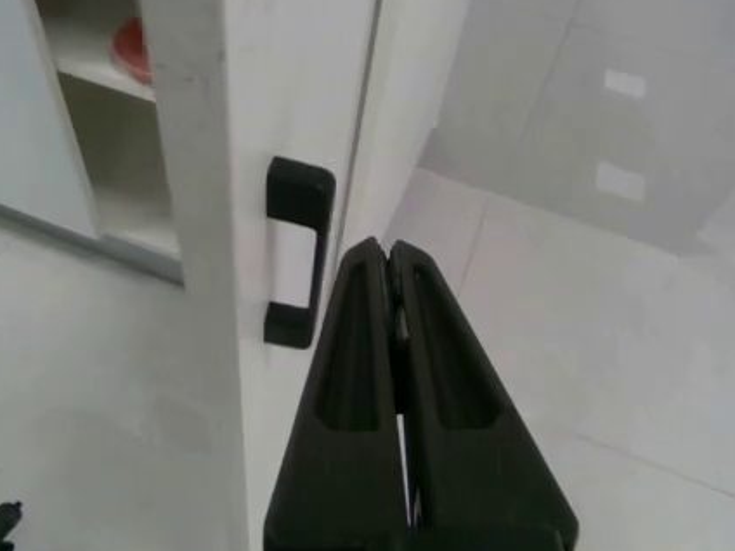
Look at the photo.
**Question:** I'd like the distance from the camera to the spot at pixel (96, 427). Measure in centimetres. Return JSON.
**Answer:** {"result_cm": 77.2}

**Question:** please estimate depth for the spot at pixel (113, 217)
Measure in centimetres. Return JSON.
**Answer:** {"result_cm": 82.9}

**Question:** Judging from the image, how far is the spot at pixel (676, 234) from the spot at pixel (32, 501)? Measure in centimetres. Return JSON.
**Answer:** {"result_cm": 118.0}

**Question:** Which of the two, the spot at pixel (32, 501) or the spot at pixel (586, 418), is further from the camera? Return JSON.
**Answer:** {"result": "spot at pixel (586, 418)"}

**Question:** Please tell me the depth of the spot at pixel (6, 153) as seen from the camera. Measure in centimetres. Return JSON.
**Answer:** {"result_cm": 83.2}

**Question:** Let me know the depth of the spot at pixel (520, 113). Measure in centimetres. Return JSON.
**Answer:** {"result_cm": 108.1}

**Question:** The spot at pixel (676, 234) — depth? Measure in centimetres. Return JSON.
**Answer:** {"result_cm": 112.4}

**Question:** How far are the spot at pixel (113, 217) and the spot at pixel (6, 153) from each other? Measure in centimetres. Return JSON.
**Answer:** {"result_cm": 19.5}

